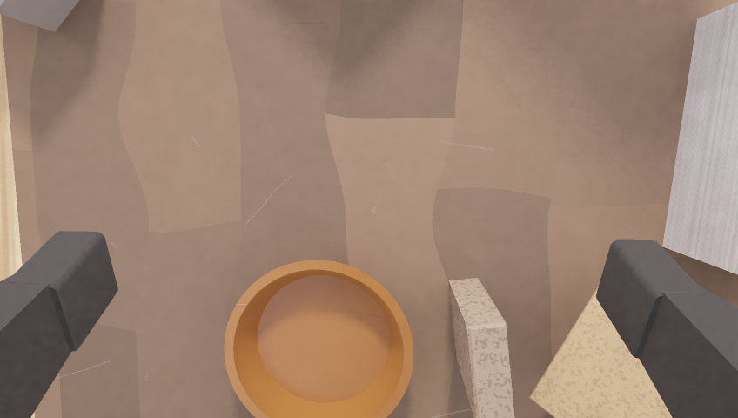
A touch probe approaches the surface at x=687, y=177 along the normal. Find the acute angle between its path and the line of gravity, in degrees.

90

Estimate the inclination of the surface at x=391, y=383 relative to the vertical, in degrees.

20

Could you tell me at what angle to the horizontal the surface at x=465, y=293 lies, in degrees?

90

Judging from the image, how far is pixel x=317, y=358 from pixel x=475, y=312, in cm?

7

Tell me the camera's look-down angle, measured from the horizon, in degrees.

83

